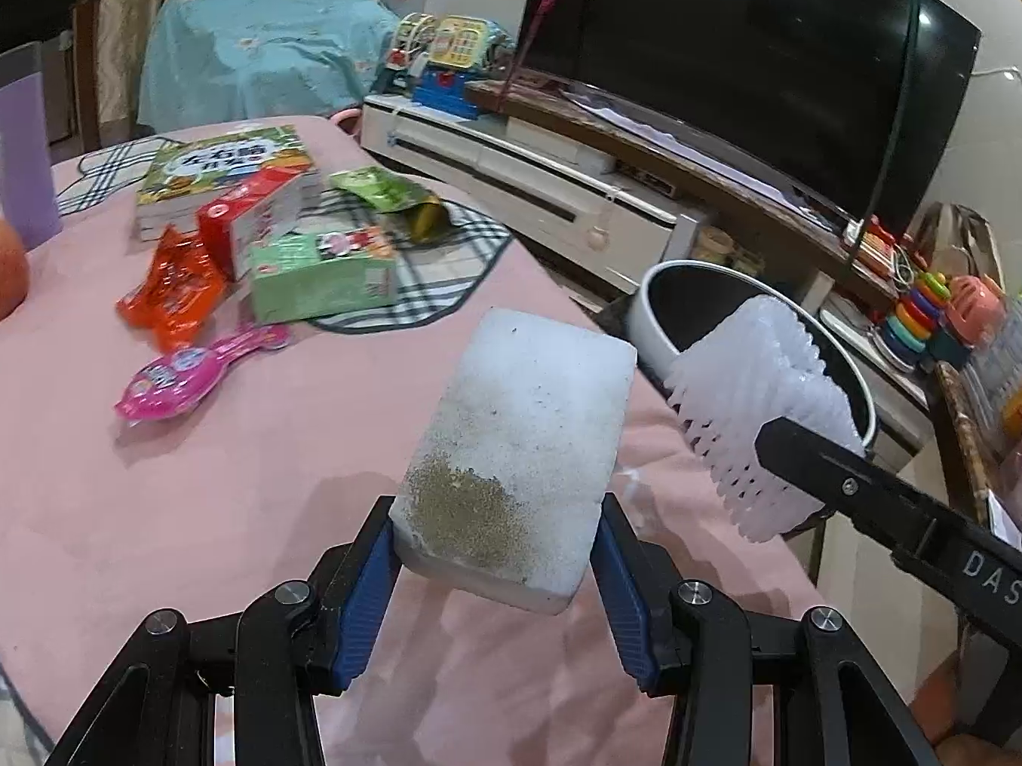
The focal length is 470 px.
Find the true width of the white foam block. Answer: About 4.5 cm.
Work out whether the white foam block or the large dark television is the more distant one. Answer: The large dark television.
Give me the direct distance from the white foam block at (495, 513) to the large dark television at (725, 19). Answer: About 129.1 cm.
